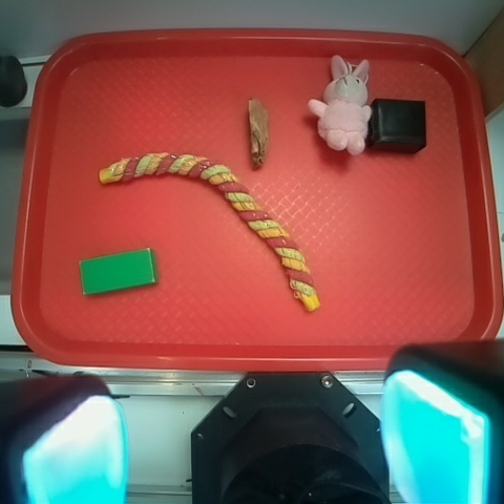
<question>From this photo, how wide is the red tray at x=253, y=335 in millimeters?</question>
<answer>395 mm</answer>
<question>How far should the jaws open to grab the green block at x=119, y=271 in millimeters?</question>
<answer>28 mm</answer>
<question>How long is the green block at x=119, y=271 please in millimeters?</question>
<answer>62 mm</answer>
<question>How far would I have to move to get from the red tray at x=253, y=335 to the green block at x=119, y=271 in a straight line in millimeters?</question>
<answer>119 mm</answer>
